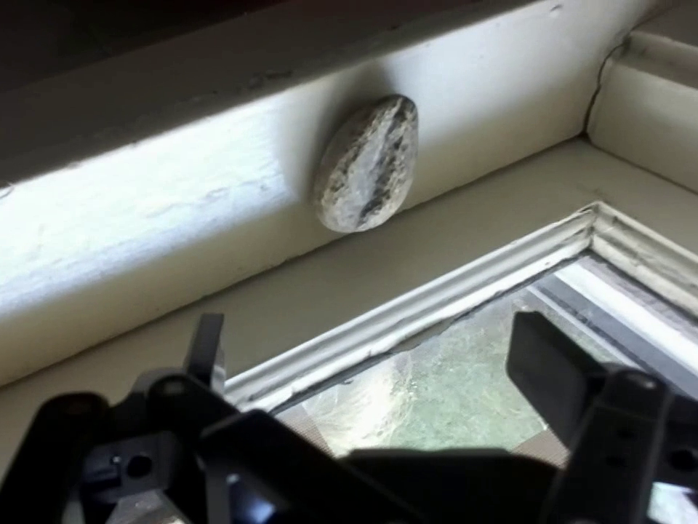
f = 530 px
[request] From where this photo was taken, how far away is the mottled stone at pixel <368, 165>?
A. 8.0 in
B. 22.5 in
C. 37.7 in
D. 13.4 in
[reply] A.
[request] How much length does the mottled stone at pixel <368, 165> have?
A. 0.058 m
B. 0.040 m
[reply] A.
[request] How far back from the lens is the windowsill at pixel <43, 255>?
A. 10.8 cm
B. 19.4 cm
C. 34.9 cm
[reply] B.
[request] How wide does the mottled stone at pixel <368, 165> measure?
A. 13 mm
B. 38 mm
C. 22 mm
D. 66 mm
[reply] B.
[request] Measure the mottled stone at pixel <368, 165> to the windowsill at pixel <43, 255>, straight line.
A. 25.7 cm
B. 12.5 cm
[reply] B.
